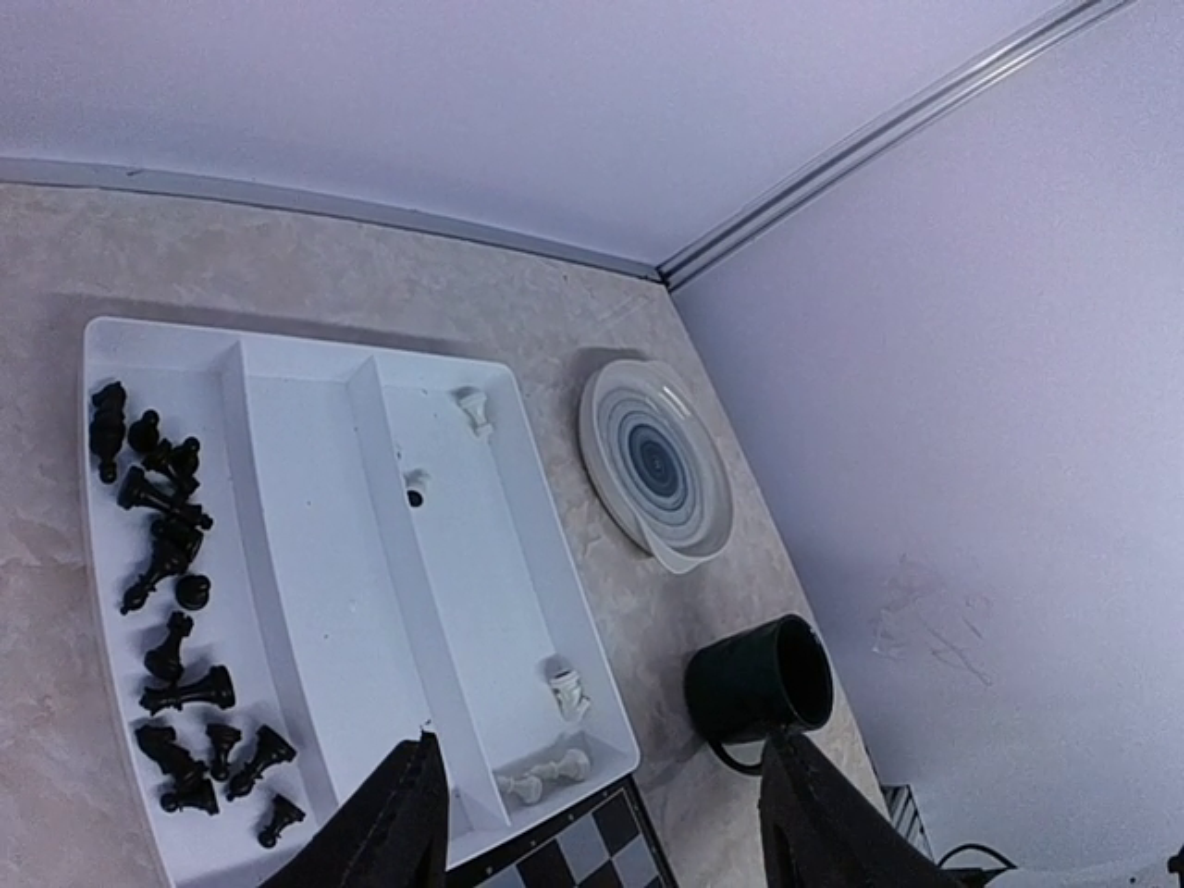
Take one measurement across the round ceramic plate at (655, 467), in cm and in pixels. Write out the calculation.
Physical size ≈ 18.1 cm
Opposite edges: (605, 366), (702, 561)
Size in pixels = √((702 − 605)² + (561 − 366)²) = 218 px
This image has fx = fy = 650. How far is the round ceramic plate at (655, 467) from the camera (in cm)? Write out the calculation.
Distance = focal length × physical size ÷ size in pixels = 650 × 18.1 ÷ 218 = 54.0 cm
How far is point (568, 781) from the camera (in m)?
0.34
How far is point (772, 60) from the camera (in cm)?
48.6
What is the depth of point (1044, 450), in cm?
59.4
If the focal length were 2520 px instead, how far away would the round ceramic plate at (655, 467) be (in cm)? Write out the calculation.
Distance = focal length × physical size ÷ size in pixels = 2520 × 18.1 ÷ 218 = 209.2 cm
